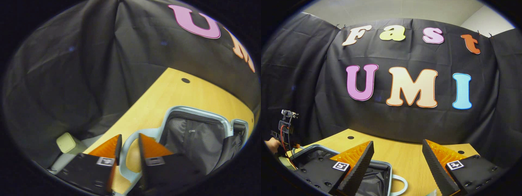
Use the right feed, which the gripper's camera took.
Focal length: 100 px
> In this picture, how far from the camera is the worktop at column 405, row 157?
About 51.7 centimeters.
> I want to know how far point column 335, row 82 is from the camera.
About 79.1 centimeters.
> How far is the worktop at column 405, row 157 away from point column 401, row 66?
About 72.2 centimeters.
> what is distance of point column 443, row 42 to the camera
About 64.9 centimeters.
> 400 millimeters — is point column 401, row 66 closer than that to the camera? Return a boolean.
False
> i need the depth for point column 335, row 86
About 79.6 centimeters.
